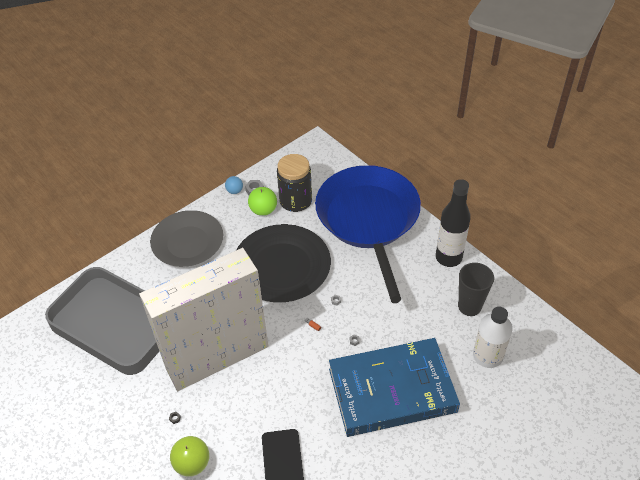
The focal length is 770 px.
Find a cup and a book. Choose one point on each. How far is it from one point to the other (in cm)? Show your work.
Cup: pixel (476, 280), depth ~ 159.6 cm
Book: pixel (392, 387), depth ~ 147.0 cm
Gap across the image ~ 27.1 cm
Depth gap = 159.6 - 147.0 = 12.6 cm
Straight-line distance = sqrt(gap across the image**2 + depth gap**2) = sqrt(27.1**2 + 12.6**2) = 29.9 cm
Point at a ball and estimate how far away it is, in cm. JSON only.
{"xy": [234, 185], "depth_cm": 181.1}
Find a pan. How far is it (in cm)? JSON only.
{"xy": [369, 211], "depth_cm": 179.4}
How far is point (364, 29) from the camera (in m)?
3.539
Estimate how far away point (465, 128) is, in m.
3.108
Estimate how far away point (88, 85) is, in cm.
333.1
